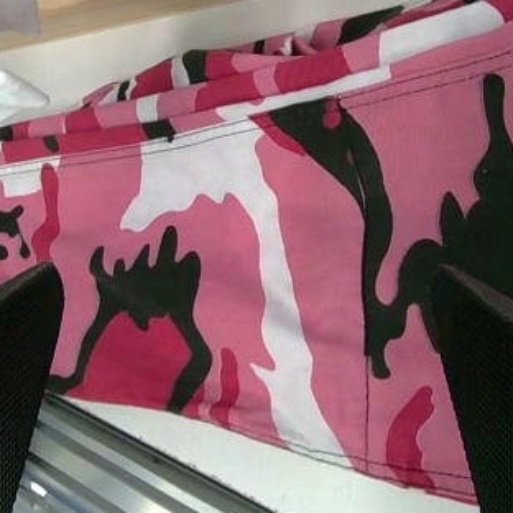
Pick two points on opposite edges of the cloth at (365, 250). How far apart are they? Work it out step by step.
Physical span ~ 24.2 cm
Edge pixels: (309, 29), (426, 488)
Span in pixels = sqrt((426 - 309)**2 + (488 - 29)**2) = 474 px
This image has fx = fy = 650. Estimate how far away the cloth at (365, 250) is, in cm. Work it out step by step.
Distance from the camera = focal length * physical span / span in pixels = 650 * 24.2 / 474 = 33.2 cm
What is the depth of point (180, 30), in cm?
43.3
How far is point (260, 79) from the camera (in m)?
0.340
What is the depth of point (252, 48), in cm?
38.0
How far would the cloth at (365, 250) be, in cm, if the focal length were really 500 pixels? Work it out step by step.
Distance from the camera = focal length * physical span / span in pixels = 500 * 24.2 / 474 = 25.5 cm
